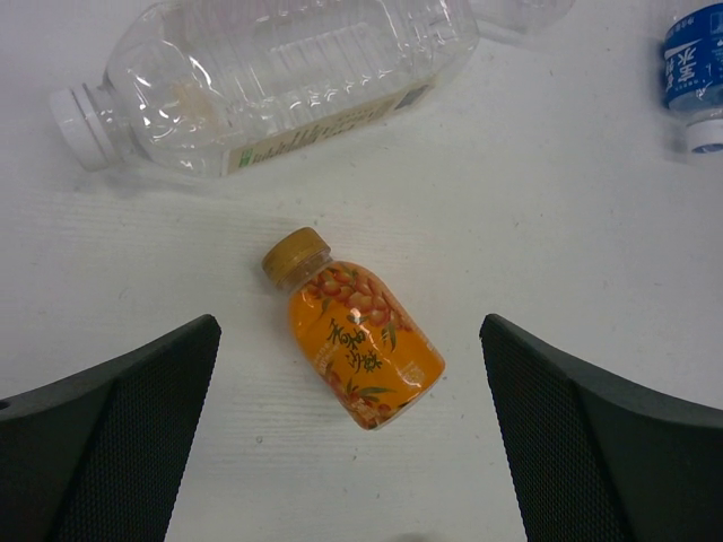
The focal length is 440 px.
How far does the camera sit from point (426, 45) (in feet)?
0.81

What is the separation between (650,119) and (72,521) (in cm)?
48.9

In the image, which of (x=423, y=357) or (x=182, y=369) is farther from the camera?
(x=423, y=357)

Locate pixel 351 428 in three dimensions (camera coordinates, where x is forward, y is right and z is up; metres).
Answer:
(0.294, -0.011, -0.103)

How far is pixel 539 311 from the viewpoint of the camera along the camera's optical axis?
1.145 ft

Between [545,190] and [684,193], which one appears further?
[684,193]

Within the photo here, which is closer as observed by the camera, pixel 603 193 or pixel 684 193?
pixel 603 193

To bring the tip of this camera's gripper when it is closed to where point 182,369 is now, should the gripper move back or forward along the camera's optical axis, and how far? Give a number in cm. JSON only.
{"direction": "back", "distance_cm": 2.2}

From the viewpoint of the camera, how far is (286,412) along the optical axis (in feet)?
0.92

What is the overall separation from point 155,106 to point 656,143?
419 millimetres

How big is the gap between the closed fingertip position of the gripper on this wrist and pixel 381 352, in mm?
87

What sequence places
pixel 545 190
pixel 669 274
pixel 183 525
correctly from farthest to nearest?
pixel 669 274, pixel 545 190, pixel 183 525

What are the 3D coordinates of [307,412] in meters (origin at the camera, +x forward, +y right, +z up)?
(0.285, -0.040, -0.090)

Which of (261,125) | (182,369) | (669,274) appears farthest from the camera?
(669,274)

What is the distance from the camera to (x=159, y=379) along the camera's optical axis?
0.373 ft

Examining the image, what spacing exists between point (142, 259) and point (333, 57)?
0.16 meters

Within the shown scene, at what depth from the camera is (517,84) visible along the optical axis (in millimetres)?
356

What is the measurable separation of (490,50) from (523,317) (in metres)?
0.21

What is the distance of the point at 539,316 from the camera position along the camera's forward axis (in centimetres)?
34.9

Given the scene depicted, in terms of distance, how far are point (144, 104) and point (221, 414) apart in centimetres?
17.8

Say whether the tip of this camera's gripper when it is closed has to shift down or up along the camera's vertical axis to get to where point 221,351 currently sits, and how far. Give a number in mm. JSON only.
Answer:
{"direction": "down", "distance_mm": 23}

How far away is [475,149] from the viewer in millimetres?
339

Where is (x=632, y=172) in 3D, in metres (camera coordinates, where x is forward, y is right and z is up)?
(0.391, 0.236, 0.092)

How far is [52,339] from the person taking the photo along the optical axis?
24.2 cm

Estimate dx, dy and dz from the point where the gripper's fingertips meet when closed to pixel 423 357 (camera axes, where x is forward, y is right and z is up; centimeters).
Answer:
(9.0, 3.7, -2.0)

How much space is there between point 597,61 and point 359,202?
0.26 metres

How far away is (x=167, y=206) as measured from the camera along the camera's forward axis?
0.27m
